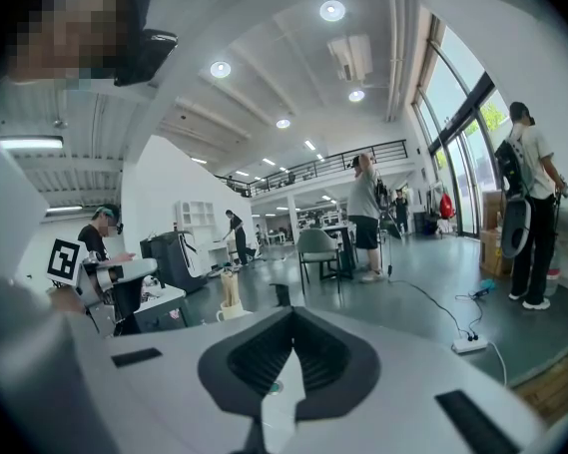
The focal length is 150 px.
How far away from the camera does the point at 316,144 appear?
7074 mm

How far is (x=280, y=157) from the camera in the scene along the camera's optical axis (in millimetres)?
8362

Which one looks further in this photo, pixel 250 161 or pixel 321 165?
pixel 250 161

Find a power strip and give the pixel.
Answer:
(468, 346)

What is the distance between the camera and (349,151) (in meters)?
5.565

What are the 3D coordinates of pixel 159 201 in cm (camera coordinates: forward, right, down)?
(290.8, -283.8, -60.6)

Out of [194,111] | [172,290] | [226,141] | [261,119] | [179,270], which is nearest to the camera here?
[172,290]

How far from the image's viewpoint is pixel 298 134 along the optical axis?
6637 millimetres

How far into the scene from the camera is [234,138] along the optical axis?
24.242 ft

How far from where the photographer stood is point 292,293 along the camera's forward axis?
1815 mm

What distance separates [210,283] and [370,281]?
111.20 inches

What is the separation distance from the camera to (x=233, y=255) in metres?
4.106

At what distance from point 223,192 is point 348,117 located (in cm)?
605.4

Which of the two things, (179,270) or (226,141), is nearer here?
(179,270)

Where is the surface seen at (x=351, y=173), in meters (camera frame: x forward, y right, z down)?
(5.389, 2.638, -2.154)

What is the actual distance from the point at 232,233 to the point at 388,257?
155.73 inches

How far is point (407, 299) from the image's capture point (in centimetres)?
104.4

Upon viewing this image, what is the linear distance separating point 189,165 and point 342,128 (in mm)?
6114

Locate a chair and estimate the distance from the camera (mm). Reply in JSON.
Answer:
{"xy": [316, 246], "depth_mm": 1557}
